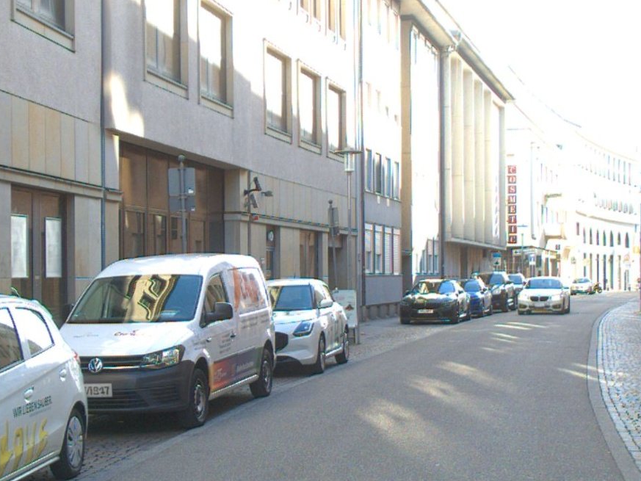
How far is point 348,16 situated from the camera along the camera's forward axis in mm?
37884

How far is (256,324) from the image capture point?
48.6ft

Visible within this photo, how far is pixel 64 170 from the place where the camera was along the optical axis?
1800 cm

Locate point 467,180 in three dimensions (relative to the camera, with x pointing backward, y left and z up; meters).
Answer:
(-62.56, -7.63, 3.00)

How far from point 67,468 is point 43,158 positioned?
866 cm

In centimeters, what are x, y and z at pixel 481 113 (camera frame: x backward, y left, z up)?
(-6613, -882, 666)

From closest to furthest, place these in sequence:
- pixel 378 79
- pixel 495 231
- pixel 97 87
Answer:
pixel 97 87 → pixel 378 79 → pixel 495 231

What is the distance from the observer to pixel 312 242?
113ft

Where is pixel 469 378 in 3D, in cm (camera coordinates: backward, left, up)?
(-1709, -213, -188)

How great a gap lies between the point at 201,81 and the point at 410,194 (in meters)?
24.9

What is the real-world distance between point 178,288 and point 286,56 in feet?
59.4

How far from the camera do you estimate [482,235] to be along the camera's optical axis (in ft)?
216

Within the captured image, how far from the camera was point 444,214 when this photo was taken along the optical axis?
2177 inches

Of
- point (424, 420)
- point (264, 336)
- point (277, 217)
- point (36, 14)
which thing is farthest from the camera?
point (277, 217)

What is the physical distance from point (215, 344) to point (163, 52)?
11023 mm

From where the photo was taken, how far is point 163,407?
11914 mm

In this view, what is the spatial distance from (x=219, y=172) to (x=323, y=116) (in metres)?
8.18

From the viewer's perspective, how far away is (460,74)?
59.2 meters

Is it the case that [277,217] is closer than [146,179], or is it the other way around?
[146,179]

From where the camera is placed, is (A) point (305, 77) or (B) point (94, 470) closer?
(B) point (94, 470)

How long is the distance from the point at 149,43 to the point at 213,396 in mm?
10128

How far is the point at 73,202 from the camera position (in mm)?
18601
